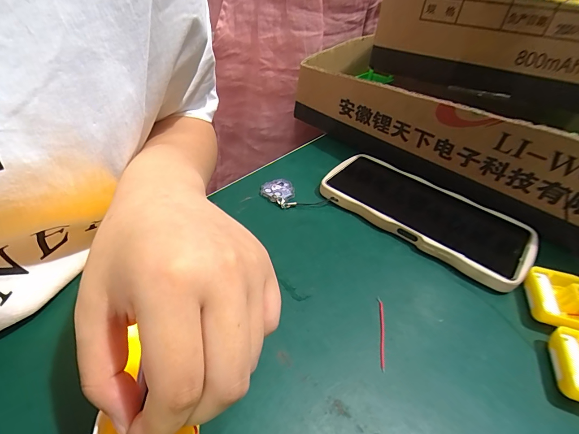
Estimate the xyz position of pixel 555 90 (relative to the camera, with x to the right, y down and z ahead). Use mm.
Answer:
(204, -98, 276)

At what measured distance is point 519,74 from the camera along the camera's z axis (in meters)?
0.284

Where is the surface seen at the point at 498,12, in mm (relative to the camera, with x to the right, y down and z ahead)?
(159, -157, 270)

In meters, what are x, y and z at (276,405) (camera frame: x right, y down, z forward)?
(-0.008, 0.100, 0.174)

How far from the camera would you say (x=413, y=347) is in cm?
21.3

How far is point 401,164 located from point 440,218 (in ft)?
0.216

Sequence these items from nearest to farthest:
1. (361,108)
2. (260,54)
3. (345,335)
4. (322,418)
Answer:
(322,418)
(345,335)
(361,108)
(260,54)

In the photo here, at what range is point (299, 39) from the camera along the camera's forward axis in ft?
1.318

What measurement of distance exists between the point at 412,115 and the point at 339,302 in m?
0.191

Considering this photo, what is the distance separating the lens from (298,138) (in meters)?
0.477

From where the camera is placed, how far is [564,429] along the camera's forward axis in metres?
0.187

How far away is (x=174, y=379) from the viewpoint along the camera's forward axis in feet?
0.341

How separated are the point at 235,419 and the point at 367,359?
0.083m

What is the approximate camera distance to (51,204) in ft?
0.538

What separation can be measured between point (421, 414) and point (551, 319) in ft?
0.363

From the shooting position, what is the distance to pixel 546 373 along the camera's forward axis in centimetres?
21.0

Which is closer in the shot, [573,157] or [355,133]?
[573,157]

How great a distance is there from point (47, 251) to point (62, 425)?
0.103 meters

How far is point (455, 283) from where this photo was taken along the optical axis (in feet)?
0.840

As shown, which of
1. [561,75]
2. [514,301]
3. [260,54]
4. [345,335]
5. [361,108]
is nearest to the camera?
[345,335]

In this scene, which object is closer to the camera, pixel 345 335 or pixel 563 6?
pixel 345 335

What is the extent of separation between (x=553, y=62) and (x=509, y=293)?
0.600 feet

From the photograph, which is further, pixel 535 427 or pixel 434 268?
pixel 434 268
